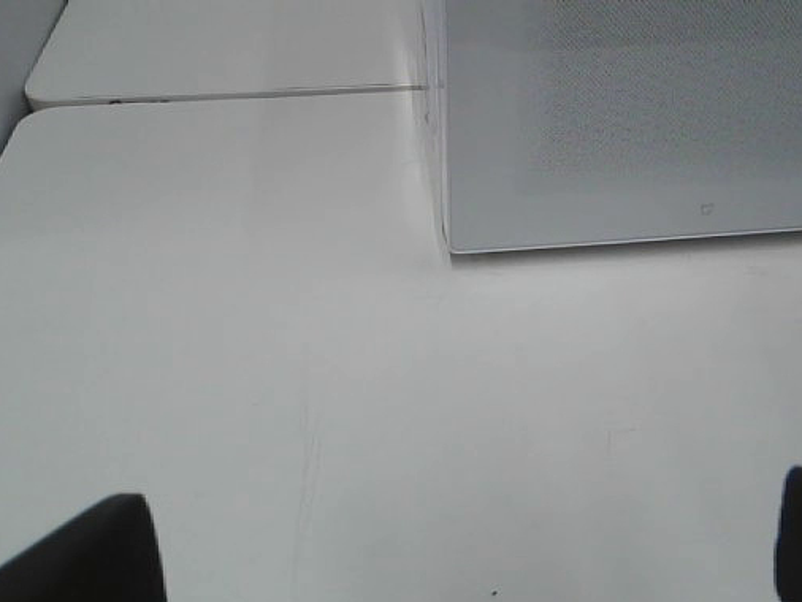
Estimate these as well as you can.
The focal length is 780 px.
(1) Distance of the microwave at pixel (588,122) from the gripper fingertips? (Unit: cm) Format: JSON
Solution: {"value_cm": 37}
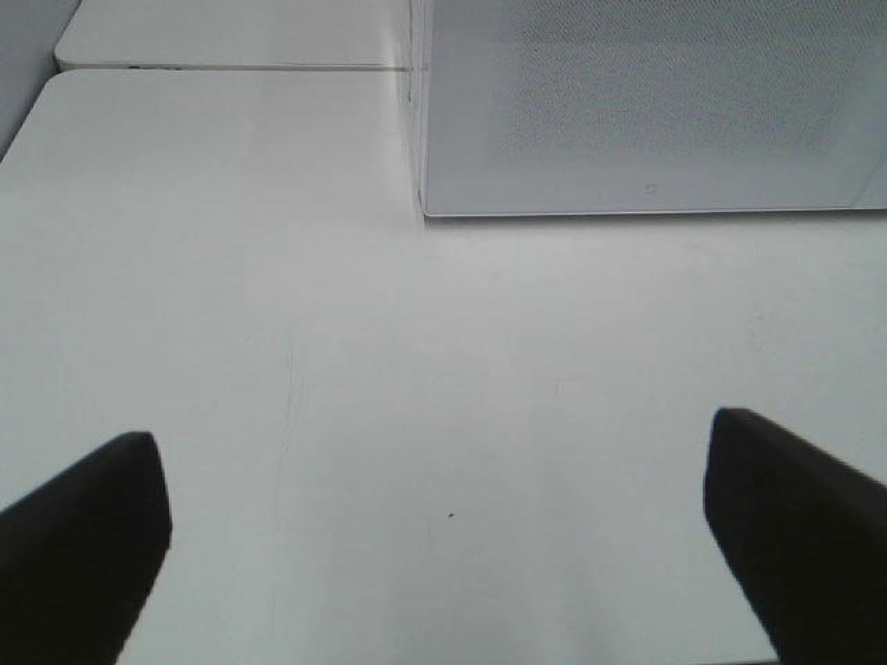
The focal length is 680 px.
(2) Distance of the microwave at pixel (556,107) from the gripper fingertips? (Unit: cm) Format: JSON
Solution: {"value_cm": 39}
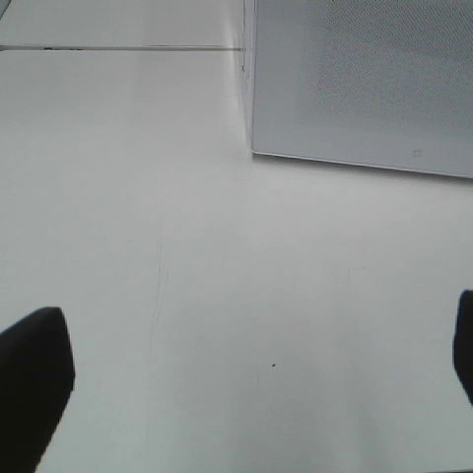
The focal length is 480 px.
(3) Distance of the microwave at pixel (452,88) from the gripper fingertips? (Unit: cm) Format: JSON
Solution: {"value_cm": 42}
